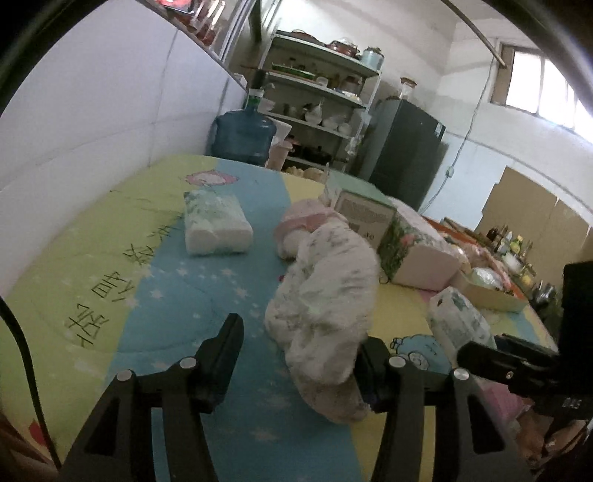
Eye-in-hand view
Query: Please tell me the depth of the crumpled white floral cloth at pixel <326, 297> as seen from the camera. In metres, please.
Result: 0.094 metres
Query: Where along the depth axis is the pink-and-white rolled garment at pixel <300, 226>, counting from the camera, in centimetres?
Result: 16.8 centimetres
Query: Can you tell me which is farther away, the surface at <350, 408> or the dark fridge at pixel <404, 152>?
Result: the dark fridge at pixel <404, 152>
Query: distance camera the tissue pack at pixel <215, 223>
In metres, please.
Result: 0.164 metres
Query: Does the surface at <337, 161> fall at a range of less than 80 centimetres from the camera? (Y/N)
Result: N
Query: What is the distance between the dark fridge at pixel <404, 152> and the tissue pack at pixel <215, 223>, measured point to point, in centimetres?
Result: 205.1 centimetres
